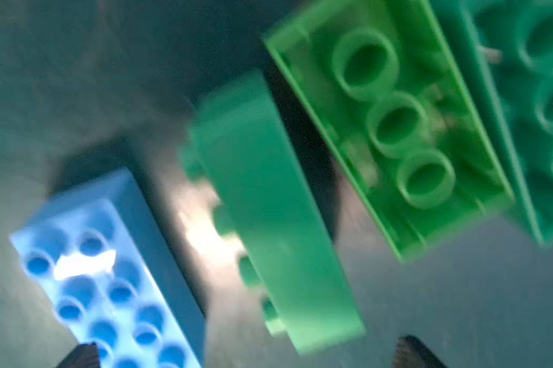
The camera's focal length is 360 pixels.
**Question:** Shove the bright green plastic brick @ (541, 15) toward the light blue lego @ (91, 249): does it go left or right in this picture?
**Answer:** Left.

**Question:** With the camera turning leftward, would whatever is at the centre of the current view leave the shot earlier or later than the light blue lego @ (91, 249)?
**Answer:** Earlier.

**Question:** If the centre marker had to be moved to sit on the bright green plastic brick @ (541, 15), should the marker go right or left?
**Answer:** Right.

